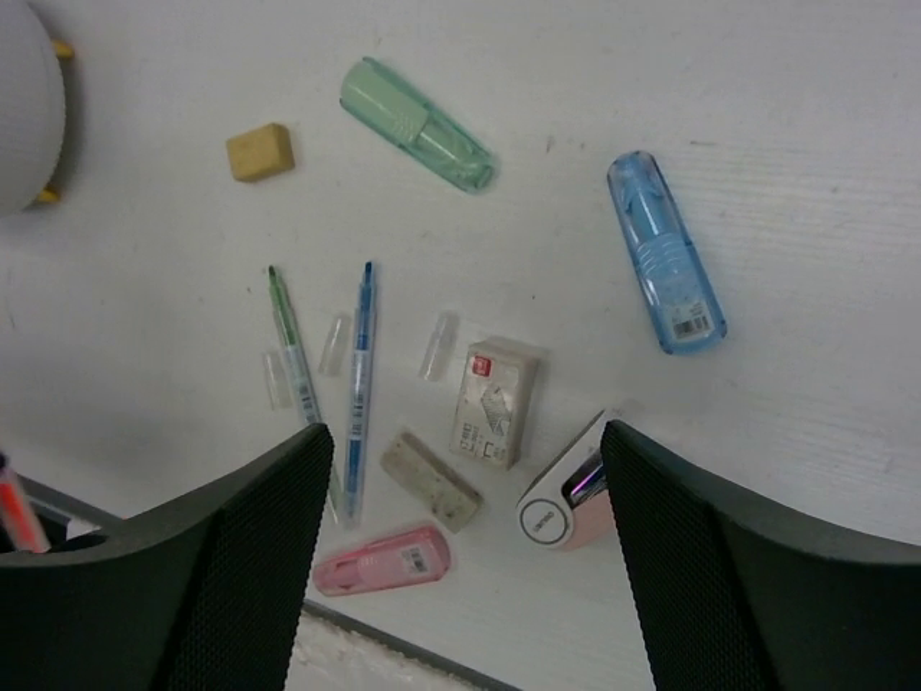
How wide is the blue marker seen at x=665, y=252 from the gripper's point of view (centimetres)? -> 2.4 cm
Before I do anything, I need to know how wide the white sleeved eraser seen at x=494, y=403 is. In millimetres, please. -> 32 mm
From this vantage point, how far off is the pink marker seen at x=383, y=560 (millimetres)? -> 296 mm
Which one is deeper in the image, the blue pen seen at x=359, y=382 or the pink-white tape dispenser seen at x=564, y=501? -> the blue pen
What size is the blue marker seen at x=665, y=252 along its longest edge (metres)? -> 0.085 m
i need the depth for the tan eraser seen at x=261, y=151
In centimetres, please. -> 29.0 cm
